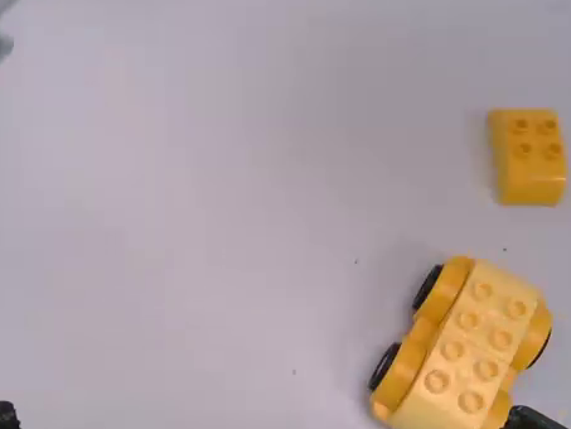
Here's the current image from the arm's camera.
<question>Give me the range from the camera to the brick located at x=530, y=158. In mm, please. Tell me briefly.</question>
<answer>The brick located at x=530, y=158 lies at roughly 275 mm from the camera.</answer>
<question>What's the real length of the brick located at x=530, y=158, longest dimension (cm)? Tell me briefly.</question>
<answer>Tip to tip, the brick located at x=530, y=158 measures about 5.8 cm.</answer>
